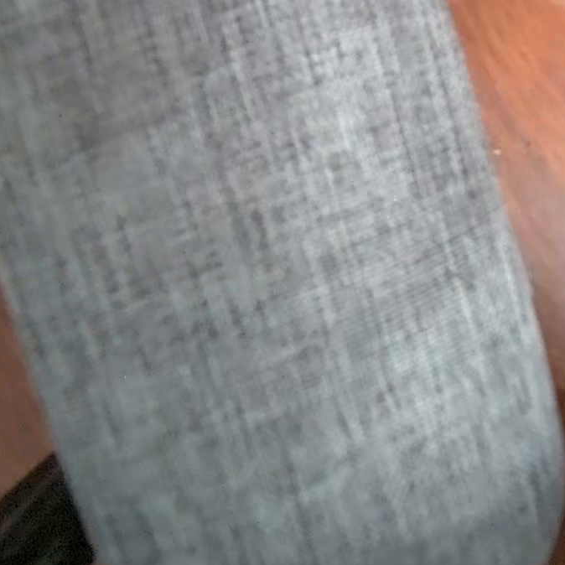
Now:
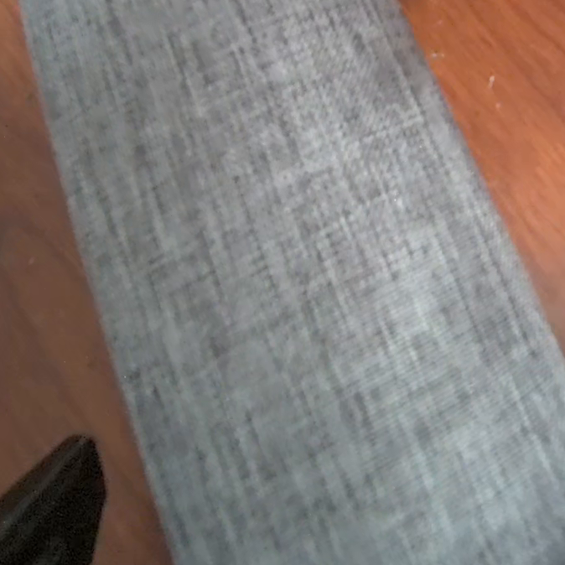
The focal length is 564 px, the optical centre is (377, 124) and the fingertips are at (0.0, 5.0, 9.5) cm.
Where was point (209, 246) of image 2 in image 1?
[80, 11]
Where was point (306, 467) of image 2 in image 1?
[186, 286]
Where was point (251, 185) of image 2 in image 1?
out of view
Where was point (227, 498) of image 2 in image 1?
[90, 311]
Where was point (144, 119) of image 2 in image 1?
out of view
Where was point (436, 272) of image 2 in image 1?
[369, 84]
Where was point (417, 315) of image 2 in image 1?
[339, 131]
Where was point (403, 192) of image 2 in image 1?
out of view
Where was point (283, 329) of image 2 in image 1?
[170, 125]
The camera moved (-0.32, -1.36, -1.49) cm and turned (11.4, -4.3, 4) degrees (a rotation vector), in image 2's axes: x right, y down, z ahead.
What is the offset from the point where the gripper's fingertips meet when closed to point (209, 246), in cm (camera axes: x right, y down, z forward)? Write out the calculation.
In image 1: (80, 11)
Lens distortion: small, but non-square pixels can throw off triangulation
Depth ≈ 8.1 cm
Right of the camera ≈ -2.4 cm
Down from the camera ≈ 1.6 cm
Offset = (right, down, depth) − fingertips = (-2.4, 1.6, 8.1) − (0.0, 5.0, 9.5) = (-2.4, -3.4, -1.4) cm
Between the fingers? no
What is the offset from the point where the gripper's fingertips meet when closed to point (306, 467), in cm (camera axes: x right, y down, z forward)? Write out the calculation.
In image 1: (186, 286)
Lens distortion: small, but non-square pixels can throw off triangulation
Depth ≈ 7.5 cm
Right of the camera ≈ -0.9 cm
Down from the camera ≈ 4.3 cm
Offset = (right, down, depth) − fingertips = (-0.9, 4.3, 7.5) − (0.0, 5.0, 9.5) = (-0.9, -0.7, -2.0) cm
Between the fingers? maybe
